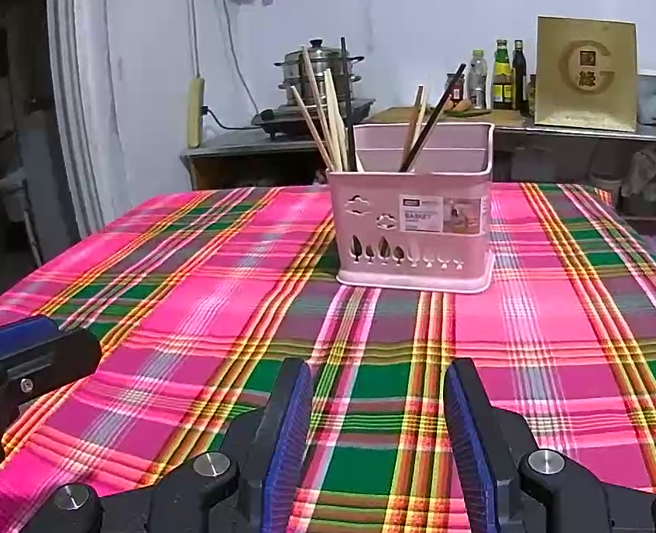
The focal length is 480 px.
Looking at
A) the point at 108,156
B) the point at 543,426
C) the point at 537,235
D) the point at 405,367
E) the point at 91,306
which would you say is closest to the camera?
the point at 543,426

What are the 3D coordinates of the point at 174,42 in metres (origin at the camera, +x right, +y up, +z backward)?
(-0.519, 0.726, -1.389)

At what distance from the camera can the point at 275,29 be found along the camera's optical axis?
68.70 inches

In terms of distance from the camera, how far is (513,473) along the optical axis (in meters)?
0.072

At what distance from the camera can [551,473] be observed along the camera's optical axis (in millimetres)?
70

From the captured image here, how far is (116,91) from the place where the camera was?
4.021ft

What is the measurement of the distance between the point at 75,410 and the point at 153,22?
1.363 metres

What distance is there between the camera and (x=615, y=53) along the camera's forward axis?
1008mm

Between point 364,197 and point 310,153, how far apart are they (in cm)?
117.5

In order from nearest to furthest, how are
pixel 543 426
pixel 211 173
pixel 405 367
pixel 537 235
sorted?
pixel 543 426 → pixel 405 367 → pixel 537 235 → pixel 211 173

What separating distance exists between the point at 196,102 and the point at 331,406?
1.427 meters

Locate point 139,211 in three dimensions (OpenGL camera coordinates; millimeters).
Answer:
(-330, 94, -784)

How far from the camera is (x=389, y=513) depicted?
213mm

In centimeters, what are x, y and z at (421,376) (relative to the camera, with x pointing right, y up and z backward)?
(6.2, -7.4, -31.0)

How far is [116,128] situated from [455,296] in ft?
3.959

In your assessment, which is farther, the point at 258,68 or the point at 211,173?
the point at 258,68

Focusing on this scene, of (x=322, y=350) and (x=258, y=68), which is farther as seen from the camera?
(x=258, y=68)

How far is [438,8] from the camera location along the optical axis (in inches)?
59.73

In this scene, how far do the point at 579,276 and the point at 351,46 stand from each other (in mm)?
1538

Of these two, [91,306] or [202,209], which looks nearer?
[91,306]

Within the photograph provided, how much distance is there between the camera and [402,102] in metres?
1.702

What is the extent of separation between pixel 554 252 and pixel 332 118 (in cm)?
26.9

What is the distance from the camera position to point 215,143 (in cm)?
155.6
